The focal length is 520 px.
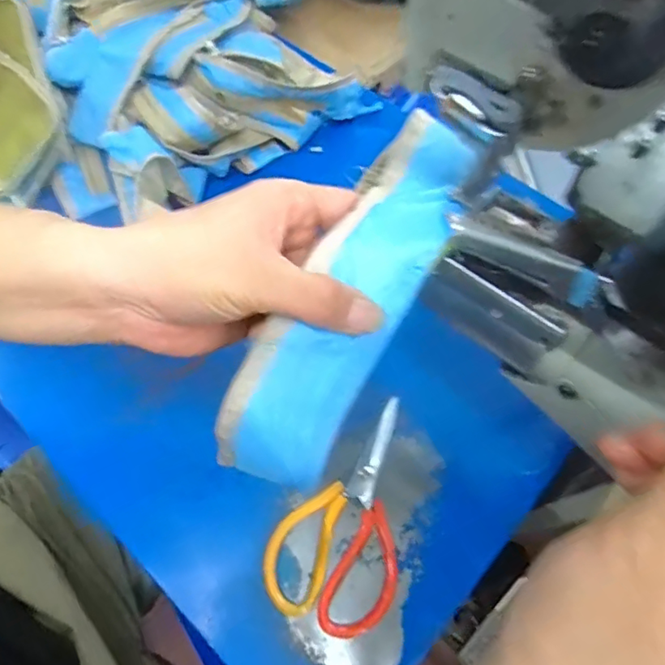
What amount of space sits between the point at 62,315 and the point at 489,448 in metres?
0.35

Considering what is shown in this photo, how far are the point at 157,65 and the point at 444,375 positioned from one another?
1.483 feet

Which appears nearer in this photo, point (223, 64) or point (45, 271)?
point (45, 271)

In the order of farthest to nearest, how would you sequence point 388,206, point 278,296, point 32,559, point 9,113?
point 9,113, point 32,559, point 388,206, point 278,296

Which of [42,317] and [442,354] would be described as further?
[442,354]

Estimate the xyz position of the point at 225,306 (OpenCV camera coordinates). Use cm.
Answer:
(-4.6, -1.1, 22.3)

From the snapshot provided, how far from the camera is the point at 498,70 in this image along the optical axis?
0.542ft

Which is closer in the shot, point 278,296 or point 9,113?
point 278,296

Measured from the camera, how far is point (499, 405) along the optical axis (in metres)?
0.45

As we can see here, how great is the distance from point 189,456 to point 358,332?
305mm

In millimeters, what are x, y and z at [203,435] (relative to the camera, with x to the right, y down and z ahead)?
(-120, 95, 482)

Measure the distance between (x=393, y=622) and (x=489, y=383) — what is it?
20.8 centimetres

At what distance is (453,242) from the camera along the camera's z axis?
9.33 inches

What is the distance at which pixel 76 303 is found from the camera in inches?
8.94

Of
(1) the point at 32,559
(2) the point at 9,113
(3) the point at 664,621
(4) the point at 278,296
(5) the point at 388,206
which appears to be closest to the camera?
(3) the point at 664,621

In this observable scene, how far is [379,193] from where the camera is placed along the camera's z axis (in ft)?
0.85

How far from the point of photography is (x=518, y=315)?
243mm

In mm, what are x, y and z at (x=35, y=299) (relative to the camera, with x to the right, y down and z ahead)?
(-132, -15, 232)

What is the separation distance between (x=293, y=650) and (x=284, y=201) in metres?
0.35

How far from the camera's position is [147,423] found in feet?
1.58

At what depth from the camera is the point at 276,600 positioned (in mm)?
411

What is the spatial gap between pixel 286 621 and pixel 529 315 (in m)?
0.32

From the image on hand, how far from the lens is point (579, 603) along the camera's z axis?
0.17 meters
